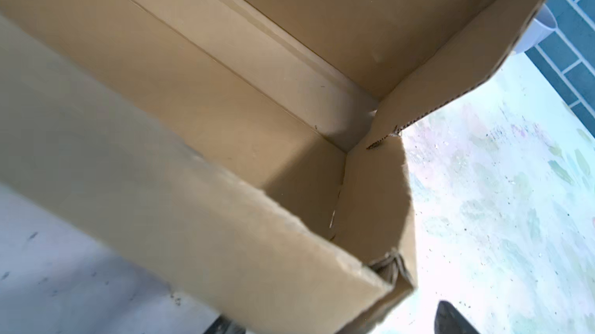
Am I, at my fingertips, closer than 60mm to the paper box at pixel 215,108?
No
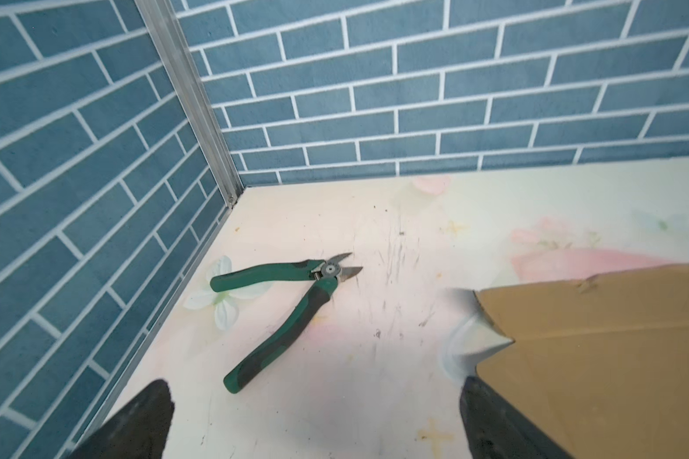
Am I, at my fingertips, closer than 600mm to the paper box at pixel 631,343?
Yes
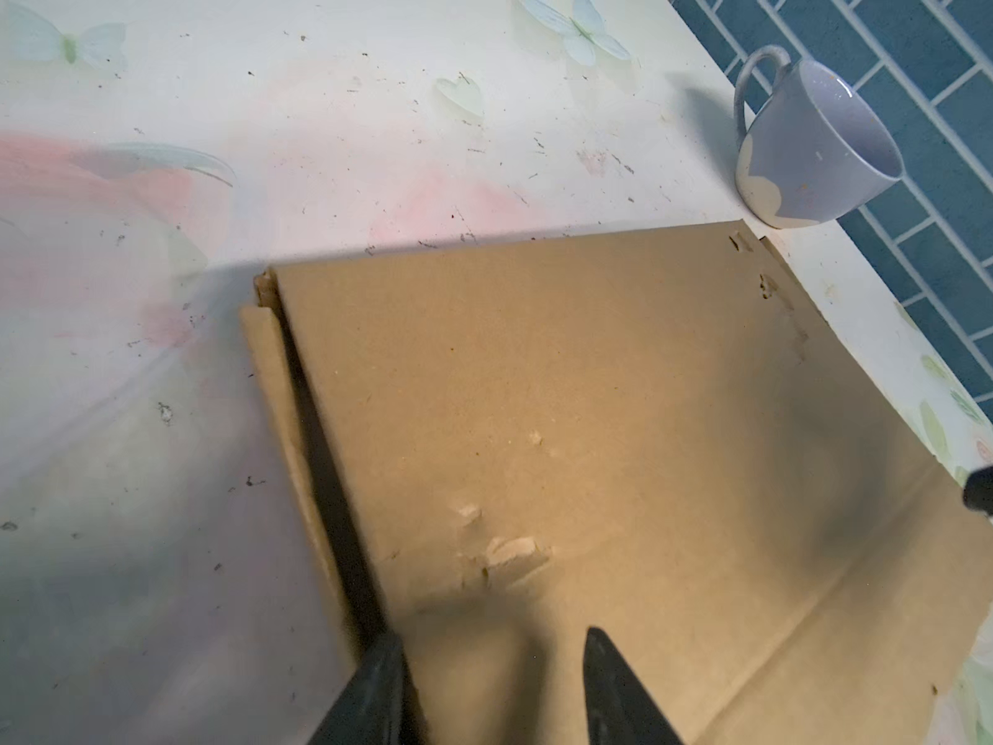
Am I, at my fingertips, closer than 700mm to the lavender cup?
Yes
